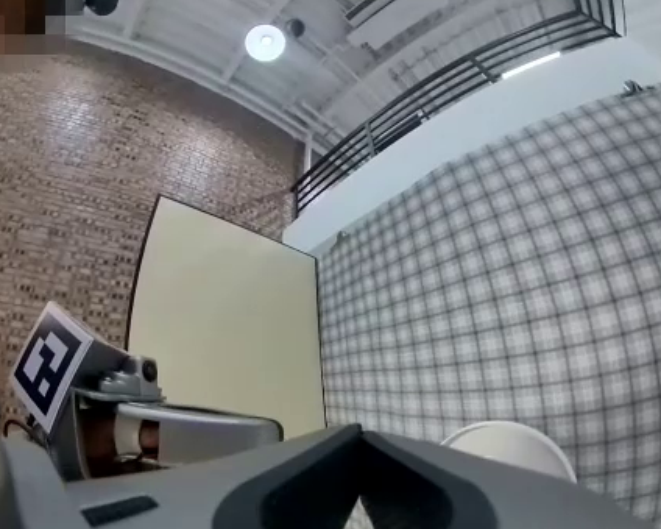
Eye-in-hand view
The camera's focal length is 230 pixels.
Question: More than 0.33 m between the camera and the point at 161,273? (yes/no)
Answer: Yes.

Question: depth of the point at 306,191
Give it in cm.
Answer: 338.5 cm from the camera.

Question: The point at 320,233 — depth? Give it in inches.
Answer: The point at 320,233 sits about 98.7 in away.

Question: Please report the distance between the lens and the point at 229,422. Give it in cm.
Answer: The point at 229,422 sits about 12.2 cm away.

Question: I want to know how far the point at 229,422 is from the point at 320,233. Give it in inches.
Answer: About 95.4 in, straight-line.

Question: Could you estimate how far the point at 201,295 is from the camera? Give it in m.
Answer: I'd say 0.877 m.

